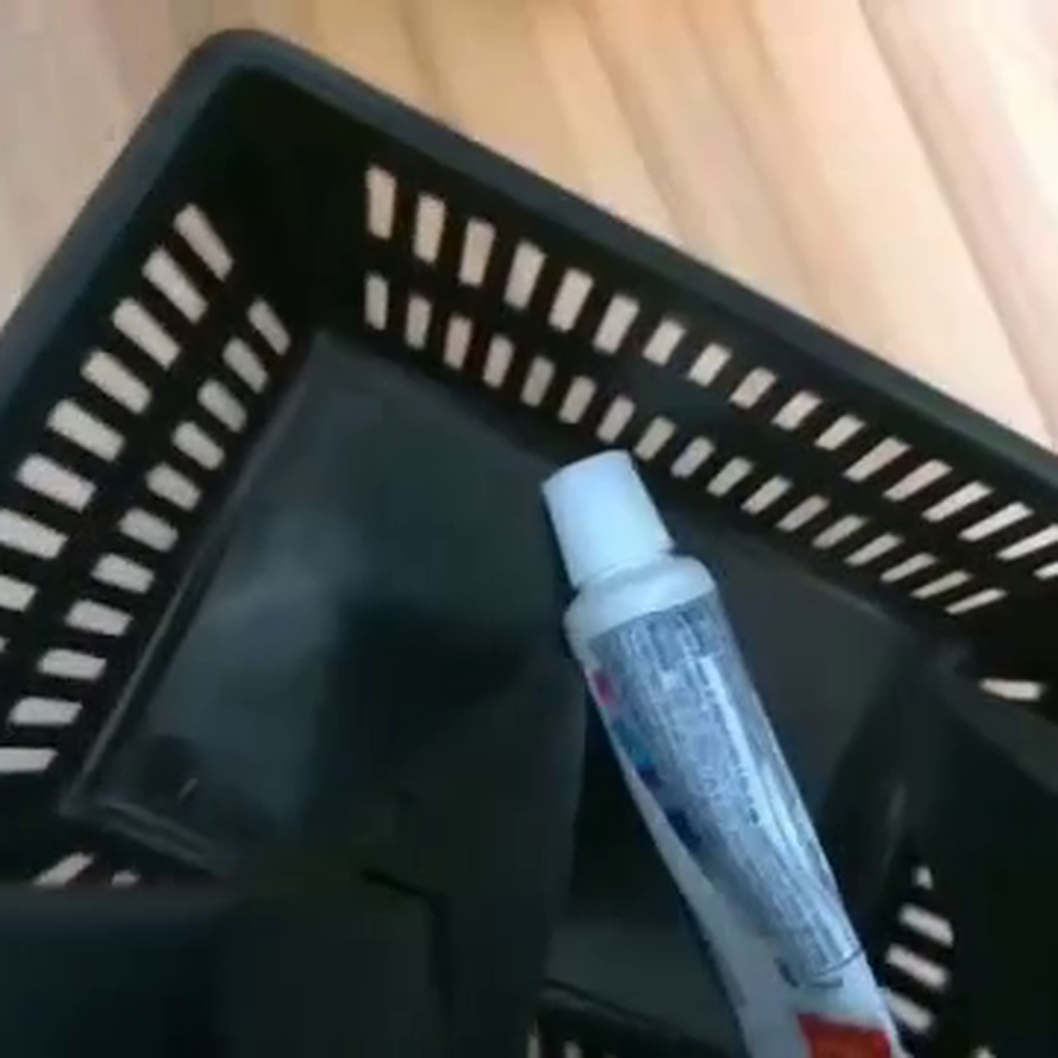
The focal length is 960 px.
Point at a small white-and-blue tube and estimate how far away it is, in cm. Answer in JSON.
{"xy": [695, 733], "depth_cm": 13.8}
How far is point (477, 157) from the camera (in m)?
0.114
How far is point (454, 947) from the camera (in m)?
0.063
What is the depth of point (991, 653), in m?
0.171
